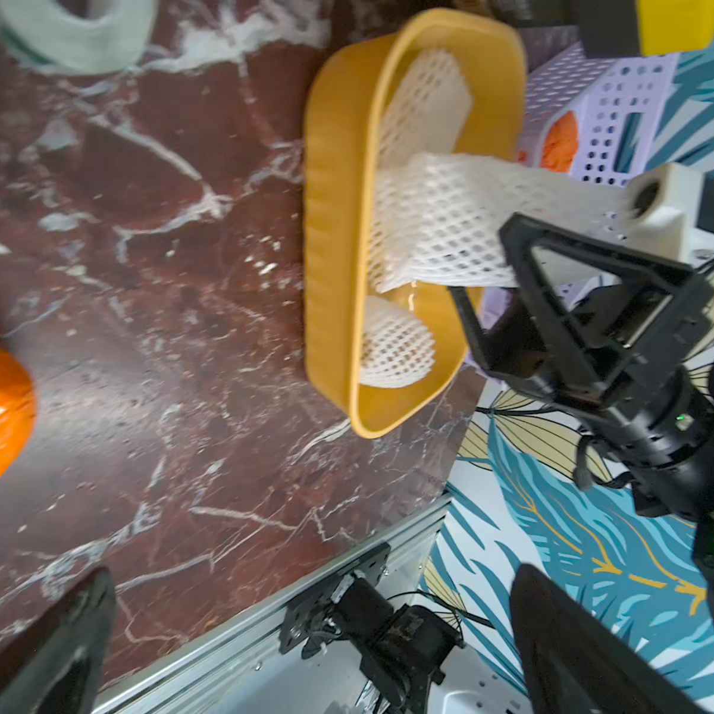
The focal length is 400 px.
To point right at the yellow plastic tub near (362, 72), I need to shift 1.0 in right and 4.5 in up.
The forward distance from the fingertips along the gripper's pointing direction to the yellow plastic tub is 6.7 in.
